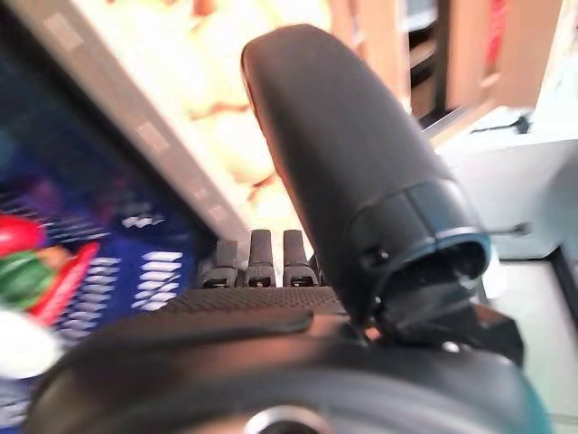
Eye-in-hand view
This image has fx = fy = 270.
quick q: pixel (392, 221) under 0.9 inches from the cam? No.
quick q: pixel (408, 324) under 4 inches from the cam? Yes.
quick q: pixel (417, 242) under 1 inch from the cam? No.
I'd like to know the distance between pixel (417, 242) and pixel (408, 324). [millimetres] Approx. 16 millimetres.
